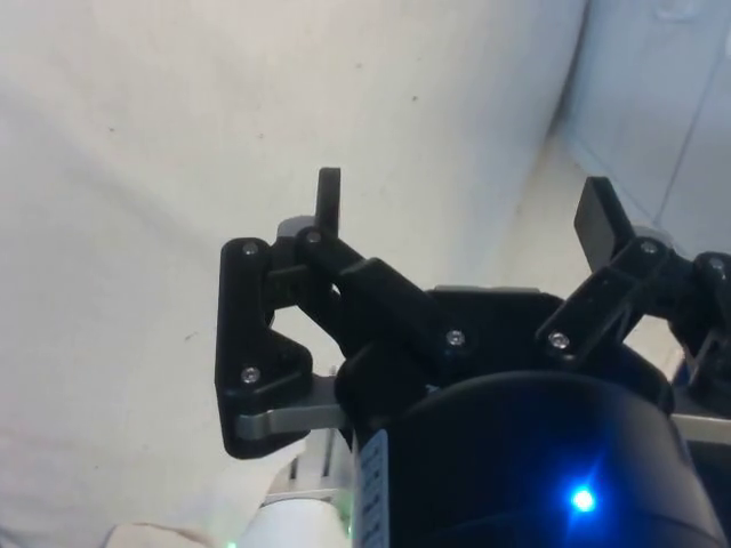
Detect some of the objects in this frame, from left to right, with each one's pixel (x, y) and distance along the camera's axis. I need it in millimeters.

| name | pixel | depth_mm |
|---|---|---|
| white cylindrical object | [302, 523] | 846 |
| white cabinet | [644, 82] | 474 |
| white cabinet | [697, 212] | 424 |

